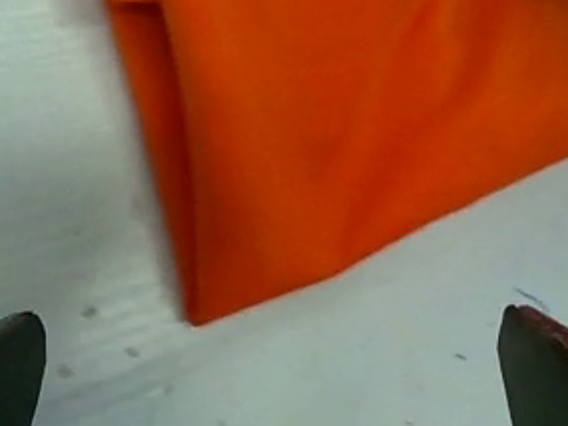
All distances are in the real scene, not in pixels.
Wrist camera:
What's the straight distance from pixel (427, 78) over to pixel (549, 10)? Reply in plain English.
That's roughly 6.2 centimetres.
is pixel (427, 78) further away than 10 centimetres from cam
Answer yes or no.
yes
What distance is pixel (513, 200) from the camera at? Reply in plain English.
It's roughly 29.1 centimetres from the lens.
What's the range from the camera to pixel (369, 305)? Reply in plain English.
25.0 centimetres.
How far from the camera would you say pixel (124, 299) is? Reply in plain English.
Pixel (124, 299) sits about 20.1 centimetres away.
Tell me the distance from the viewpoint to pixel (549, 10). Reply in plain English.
Maybe 26.1 centimetres.
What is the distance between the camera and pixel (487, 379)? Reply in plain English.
Roughly 28.7 centimetres from the viewpoint.
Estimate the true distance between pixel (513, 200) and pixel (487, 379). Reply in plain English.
6.8 centimetres
